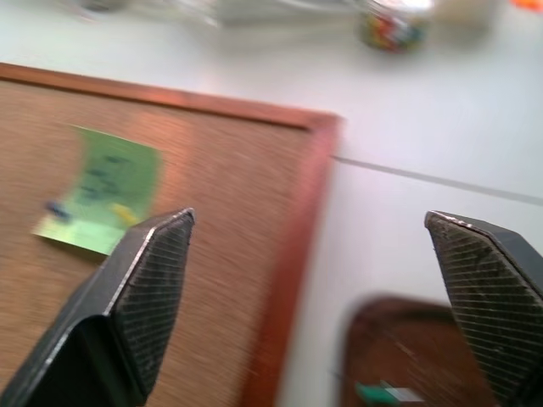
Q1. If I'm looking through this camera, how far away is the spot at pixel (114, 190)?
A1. 8.2 inches or so.

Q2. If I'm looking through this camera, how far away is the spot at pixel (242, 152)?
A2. 8.9 inches or so.

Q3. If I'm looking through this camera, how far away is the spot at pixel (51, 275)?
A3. 6.9 inches or so.

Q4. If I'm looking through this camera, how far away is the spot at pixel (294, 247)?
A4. 7.1 inches or so.

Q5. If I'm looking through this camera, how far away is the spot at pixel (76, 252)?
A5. 7.2 inches or so.

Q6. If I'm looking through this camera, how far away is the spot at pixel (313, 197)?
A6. 7.9 inches or so.

